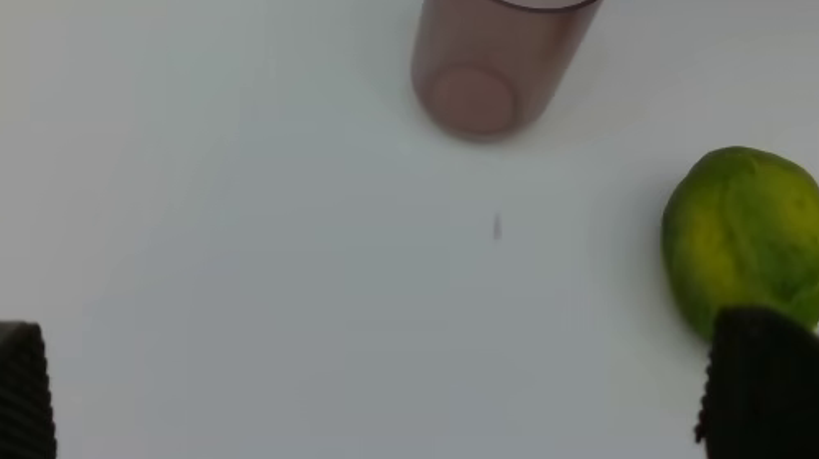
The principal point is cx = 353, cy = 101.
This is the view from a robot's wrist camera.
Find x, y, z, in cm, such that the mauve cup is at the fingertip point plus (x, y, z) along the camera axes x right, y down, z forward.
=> 5.2, -6.1, 23.2
